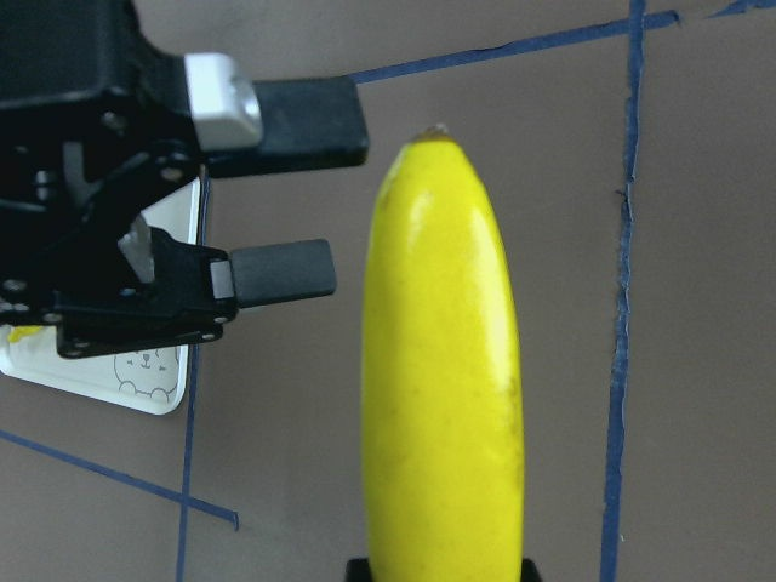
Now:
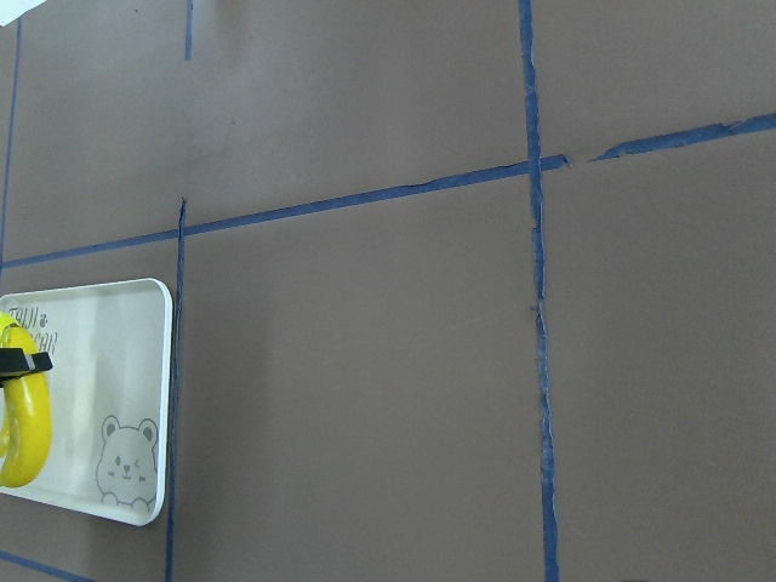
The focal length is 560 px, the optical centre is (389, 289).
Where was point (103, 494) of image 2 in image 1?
[121, 382]
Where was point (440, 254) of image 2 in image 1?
[511, 128]
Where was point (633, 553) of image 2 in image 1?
[712, 465]
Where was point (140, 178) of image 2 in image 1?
[167, 47]
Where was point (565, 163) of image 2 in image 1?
[676, 20]
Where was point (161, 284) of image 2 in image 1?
hidden
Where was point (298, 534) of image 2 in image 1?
[328, 430]
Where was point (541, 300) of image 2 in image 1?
[630, 181]
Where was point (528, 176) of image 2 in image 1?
[627, 36]
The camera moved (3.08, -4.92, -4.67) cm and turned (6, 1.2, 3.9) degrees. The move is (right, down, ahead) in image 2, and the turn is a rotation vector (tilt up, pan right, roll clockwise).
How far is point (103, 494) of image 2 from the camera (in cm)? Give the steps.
Same point in image 1: (121, 382)
Lens distortion: small
Without the rotation = (121, 382) rotated by (-6, -1.2, -3.9) degrees = (109, 464)
Parallax in y = 464 - 494 = -30 px
Pixels from centre = 464 - 289 = 175 px
Depth = (focal length × move down - pixels from centre × move ahead) / parallax = (560 × (-4.92) - 175 × (-4.67)) / (-30) = (-2755.2 - (-817.25)) / (-30) = -1937.95 / (-30) = 64.6 cm
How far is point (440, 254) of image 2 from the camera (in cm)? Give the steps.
Same point in image 1: (511, 128)
Lens distortion: small
Without the rotation = (511, 128) rotated by (-6, -1.2, -3.9) degrees = (487, 183)
Parallax in y = 183 - 254 = -71 px
Pixels from centre = 183 - 289 = -106 px
Depth = (focal length × move down - pixels from centre × move ahead) / parallax = (560 × (-4.92) - (-106) × (-4.67)) / (-71) = (-2755.2 - 495.02) / (-71) = -3250.22 / (-71) = 45.8 cm
